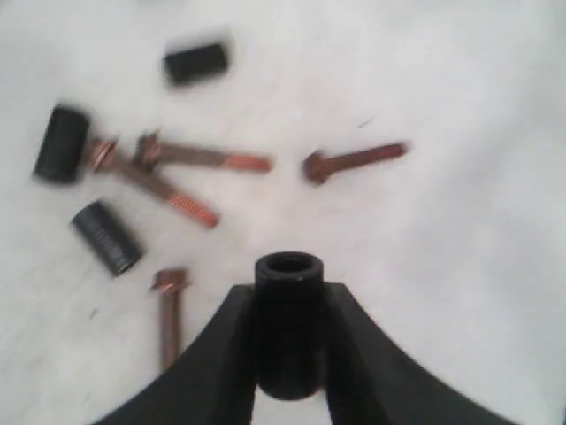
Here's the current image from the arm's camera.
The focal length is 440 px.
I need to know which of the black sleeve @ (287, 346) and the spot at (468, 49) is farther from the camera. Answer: The spot at (468, 49).
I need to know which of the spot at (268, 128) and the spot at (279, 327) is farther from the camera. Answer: The spot at (268, 128).
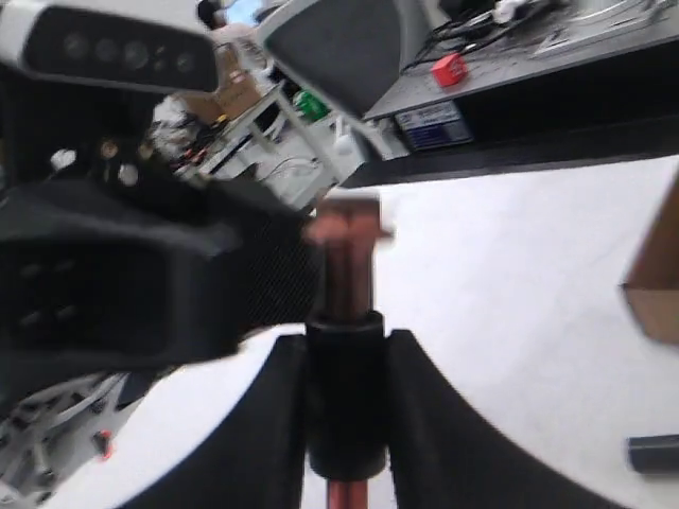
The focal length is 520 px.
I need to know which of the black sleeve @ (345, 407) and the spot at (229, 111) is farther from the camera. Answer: The spot at (229, 111).
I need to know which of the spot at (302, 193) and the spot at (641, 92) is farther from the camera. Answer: The spot at (302, 193).
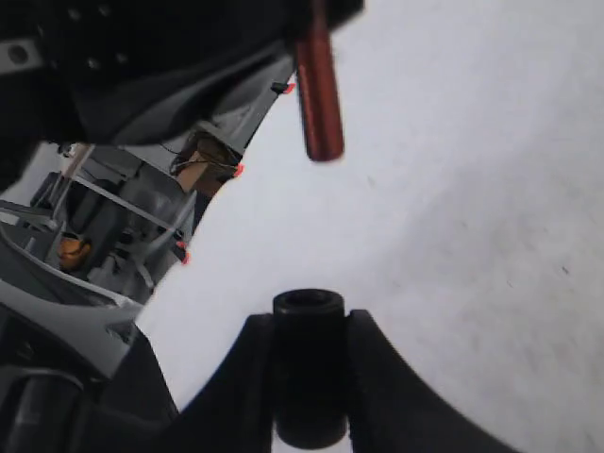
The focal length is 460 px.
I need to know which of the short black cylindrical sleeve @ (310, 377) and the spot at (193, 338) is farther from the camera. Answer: The spot at (193, 338).
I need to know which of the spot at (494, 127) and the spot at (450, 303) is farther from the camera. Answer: The spot at (494, 127).
